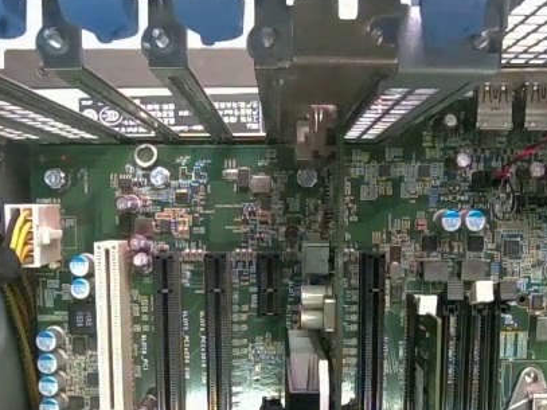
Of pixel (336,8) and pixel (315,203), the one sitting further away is pixel (315,203).
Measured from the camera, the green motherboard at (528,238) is 0.211 m away.
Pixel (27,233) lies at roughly 0.189 m from the camera.
